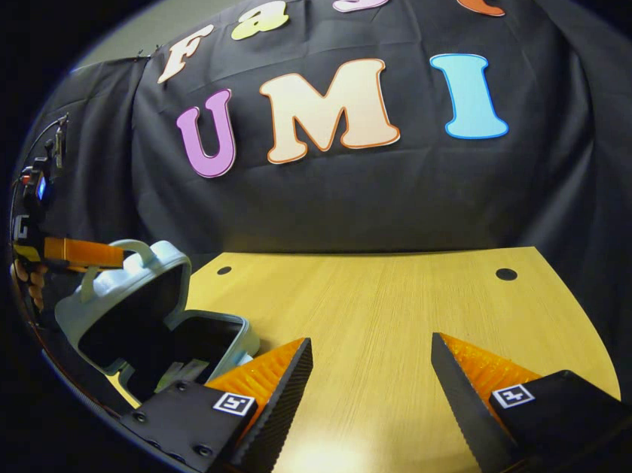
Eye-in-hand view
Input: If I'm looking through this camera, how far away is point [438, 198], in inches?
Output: The depth is 21.8 in.
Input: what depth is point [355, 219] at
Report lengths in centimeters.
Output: Point [355, 219] sits about 66.1 cm away.
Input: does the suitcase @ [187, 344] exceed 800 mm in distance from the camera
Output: no
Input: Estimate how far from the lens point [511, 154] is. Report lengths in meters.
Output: 0.426 m.
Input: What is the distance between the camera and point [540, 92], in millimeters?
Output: Somewhere near 302 mm.
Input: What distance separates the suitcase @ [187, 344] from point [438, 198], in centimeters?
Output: Around 74.9 cm.
